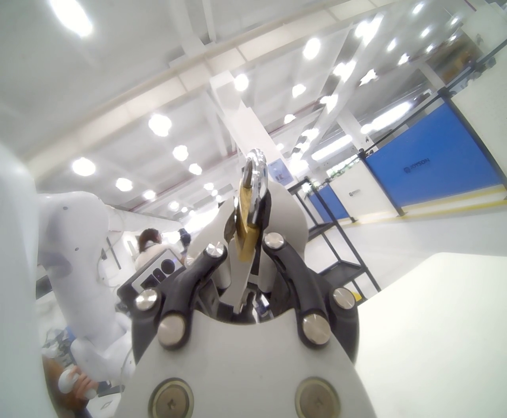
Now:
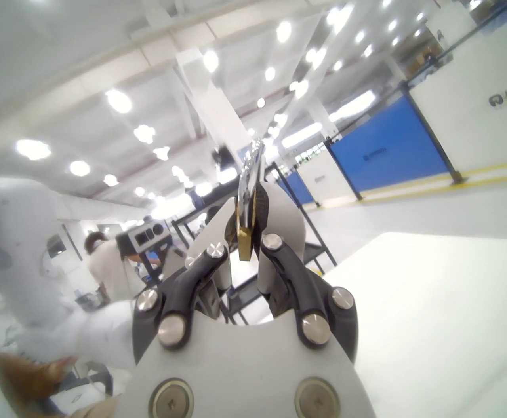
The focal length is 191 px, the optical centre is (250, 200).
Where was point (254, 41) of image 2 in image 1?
[283, 61]
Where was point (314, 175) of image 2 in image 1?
[348, 189]
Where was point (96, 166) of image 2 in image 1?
[137, 182]
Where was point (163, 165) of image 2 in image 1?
[196, 180]
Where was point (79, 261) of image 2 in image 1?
[117, 269]
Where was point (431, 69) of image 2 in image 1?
[473, 74]
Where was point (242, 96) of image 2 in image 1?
[271, 113]
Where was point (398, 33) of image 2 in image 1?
[433, 39]
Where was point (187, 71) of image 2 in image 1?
[220, 93]
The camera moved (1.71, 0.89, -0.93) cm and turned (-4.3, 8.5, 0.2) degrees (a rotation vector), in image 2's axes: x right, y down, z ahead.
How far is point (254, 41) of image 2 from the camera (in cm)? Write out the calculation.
In image 1: (283, 61)
Lens distortion: too large to triangulate
Depth by eye ≈ 301.3 cm
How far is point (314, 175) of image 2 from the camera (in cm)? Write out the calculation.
In image 1: (348, 189)
Lens distortion: small
With the camera's turn undone = (348, 189) rotated by (4.3, -8.5, -0.2) degrees = (315, 175)
Disparity in x = 315 − 314 = 1 px, too small to triangulate
Depth by eye ≈ 378.8 cm
